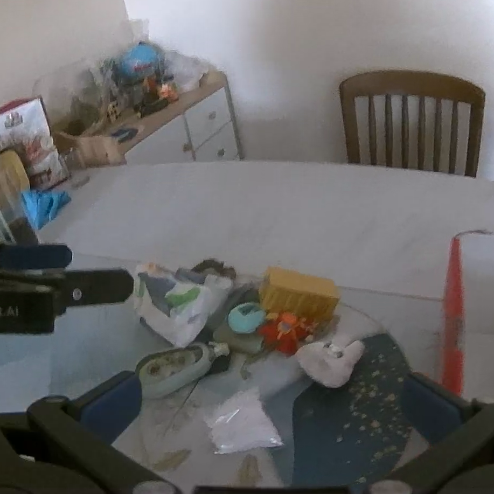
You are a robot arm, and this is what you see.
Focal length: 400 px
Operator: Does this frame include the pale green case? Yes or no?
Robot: Yes
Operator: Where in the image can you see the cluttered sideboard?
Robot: (175, 120)
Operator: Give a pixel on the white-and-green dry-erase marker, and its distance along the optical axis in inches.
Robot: No white-and-green dry-erase marker visible
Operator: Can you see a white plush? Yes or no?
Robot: Yes
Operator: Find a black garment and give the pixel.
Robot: Not in the image
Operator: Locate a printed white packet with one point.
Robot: (175, 303)
